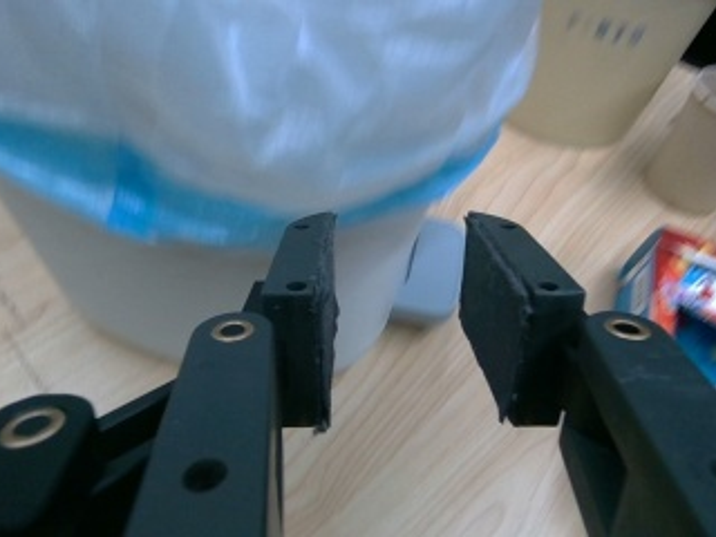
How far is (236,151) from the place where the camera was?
4.22 inches

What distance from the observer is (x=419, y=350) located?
265mm

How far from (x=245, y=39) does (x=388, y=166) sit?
45 millimetres

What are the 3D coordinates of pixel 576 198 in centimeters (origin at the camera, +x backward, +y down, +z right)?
(-36.4, -5.3, 16.5)

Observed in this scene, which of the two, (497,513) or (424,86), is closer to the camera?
(424,86)

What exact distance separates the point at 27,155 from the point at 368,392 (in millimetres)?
178

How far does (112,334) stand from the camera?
246 mm

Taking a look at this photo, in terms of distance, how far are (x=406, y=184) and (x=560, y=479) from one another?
0.172 meters

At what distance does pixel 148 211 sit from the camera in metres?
0.124

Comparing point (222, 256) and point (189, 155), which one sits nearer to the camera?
point (189, 155)

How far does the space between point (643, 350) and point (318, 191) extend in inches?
2.87

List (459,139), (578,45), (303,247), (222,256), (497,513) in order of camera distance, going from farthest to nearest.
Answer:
(578,45), (497,513), (222,256), (459,139), (303,247)

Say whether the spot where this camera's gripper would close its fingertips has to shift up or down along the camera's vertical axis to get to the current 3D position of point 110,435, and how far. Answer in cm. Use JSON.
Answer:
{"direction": "down", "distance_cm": 2.1}

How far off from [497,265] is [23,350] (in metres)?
0.250

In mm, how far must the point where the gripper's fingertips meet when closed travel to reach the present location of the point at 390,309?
134

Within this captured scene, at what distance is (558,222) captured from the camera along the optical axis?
0.344m

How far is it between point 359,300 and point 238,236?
75 millimetres

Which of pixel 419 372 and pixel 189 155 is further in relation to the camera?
pixel 419 372

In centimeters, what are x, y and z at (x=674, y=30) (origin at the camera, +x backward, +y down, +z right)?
(-32.1, -16.1, 21.4)

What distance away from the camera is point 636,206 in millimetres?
364

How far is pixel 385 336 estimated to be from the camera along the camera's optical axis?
26.8 cm

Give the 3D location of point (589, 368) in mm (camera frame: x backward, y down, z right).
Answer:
(-72, 15, 35)

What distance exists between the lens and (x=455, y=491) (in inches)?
8.57

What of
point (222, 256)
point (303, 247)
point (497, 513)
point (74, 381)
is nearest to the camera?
point (303, 247)

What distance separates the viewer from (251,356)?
0.230 feet

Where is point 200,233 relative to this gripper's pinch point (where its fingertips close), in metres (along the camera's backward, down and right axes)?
(-0.017, -0.011, -0.053)

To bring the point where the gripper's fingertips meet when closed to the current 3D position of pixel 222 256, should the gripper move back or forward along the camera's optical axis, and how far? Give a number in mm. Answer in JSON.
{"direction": "forward", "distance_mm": 48}
